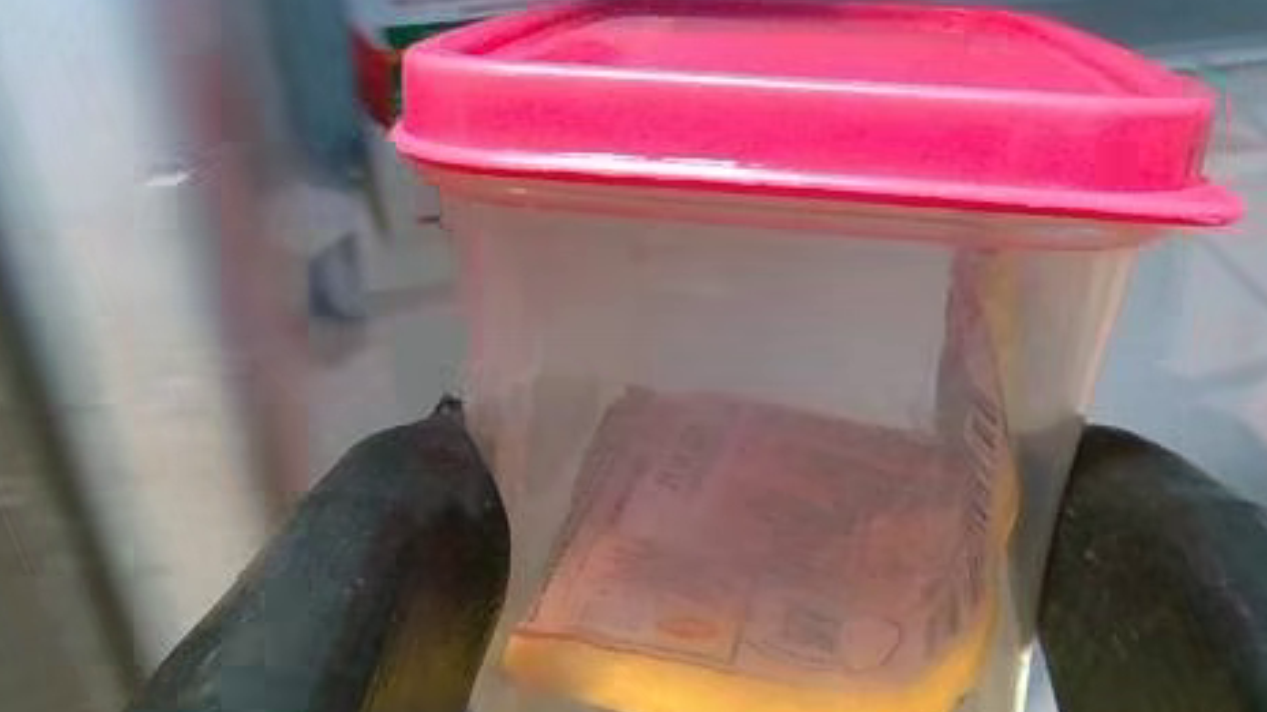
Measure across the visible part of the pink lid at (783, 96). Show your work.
Actual size ≈ 5.6 cm
Edges: (404, 70), (1207, 125)
Size in the image = √((1207 − 404)² + (125 − 70)²) = 805 px
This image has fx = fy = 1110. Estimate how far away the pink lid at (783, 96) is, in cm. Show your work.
Distance from the camera = focal length × actual size ÷ size in the image = 1110 × 5.6 ÷ 805 = 7.7 cm
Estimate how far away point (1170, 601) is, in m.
0.073
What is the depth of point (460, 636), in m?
0.091
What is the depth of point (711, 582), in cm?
10.5
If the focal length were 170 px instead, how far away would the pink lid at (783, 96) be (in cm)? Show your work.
Distance from the camera = focal length × actual size ÷ size in the image = 170 × 5.6 ÷ 805 = 1.2 cm
